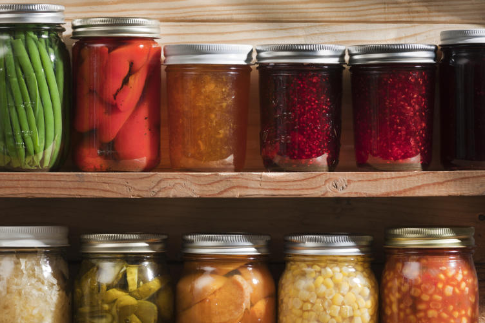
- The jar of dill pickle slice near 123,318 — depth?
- 34.1 in
